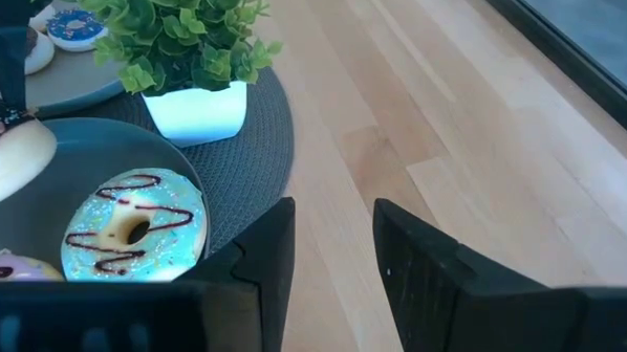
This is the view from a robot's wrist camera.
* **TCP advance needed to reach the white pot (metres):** 0.133
